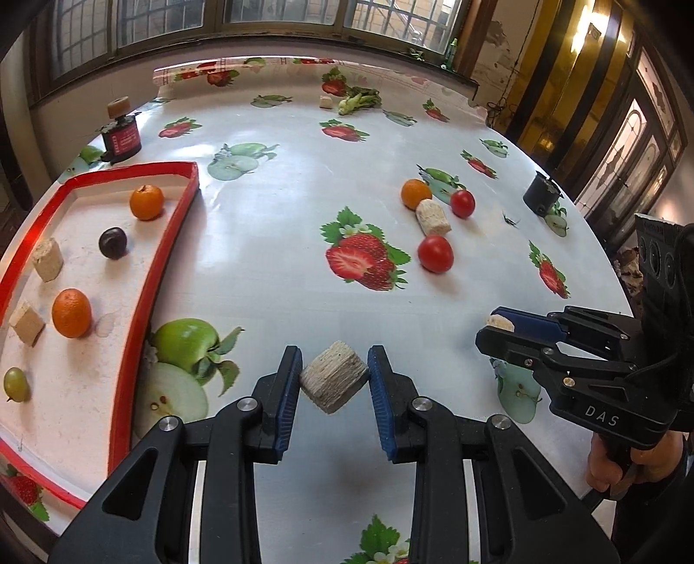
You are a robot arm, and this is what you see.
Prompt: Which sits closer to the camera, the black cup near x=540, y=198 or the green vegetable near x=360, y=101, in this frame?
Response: The black cup is nearer.

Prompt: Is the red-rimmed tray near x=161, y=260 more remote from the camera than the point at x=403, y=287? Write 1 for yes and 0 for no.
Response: 0

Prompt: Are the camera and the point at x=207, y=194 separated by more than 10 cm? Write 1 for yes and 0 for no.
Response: 1

